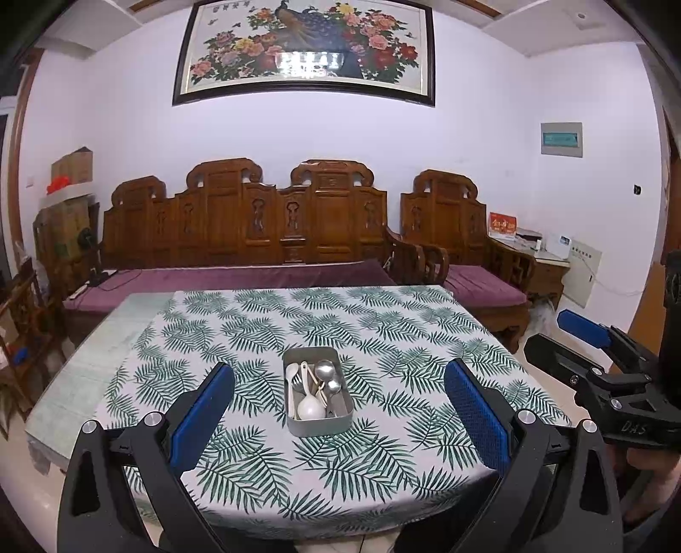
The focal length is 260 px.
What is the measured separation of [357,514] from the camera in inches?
11.63

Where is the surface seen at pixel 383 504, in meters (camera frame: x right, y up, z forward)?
(0.068, -0.337, 0.303)

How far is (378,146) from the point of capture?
152.6 centimetres

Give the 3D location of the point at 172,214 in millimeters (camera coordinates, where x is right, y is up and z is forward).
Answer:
(-1126, 503, 1447)

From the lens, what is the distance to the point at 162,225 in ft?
4.741

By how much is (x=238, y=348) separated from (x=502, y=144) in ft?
7.334

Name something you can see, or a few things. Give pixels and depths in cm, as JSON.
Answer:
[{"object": "matching armchair", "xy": [460, 238], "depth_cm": 172.4}, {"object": "leaf-print tablecloth", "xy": [254, 323], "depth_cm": 76.6}, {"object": "grey metal tray", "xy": [293, 427], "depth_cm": 41.4}, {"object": "carved wooden sofa", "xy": [254, 229], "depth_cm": 154.9}]

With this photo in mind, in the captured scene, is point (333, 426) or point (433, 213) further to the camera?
point (433, 213)

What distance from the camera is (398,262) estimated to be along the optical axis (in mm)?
1408

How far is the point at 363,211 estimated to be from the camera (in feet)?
5.325

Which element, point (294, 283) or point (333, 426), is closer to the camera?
point (333, 426)

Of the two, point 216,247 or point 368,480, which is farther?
point 216,247

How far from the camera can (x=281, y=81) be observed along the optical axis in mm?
1267

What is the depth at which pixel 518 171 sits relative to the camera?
1638 millimetres

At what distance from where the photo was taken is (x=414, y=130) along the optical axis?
4.928 feet

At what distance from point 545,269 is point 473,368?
1.378 m

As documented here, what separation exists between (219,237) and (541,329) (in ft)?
7.909

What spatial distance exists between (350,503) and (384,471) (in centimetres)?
8.4
